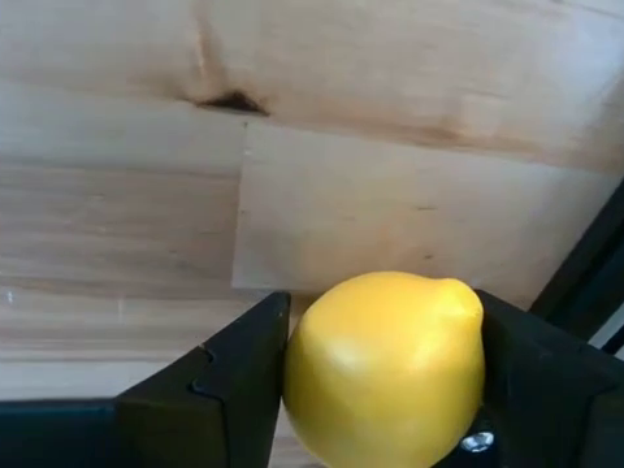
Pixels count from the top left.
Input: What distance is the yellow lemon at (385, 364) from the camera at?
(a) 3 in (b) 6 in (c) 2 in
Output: a
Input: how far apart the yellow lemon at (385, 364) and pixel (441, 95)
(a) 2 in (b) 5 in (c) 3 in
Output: a
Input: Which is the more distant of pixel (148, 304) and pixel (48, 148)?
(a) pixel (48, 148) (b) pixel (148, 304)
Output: b
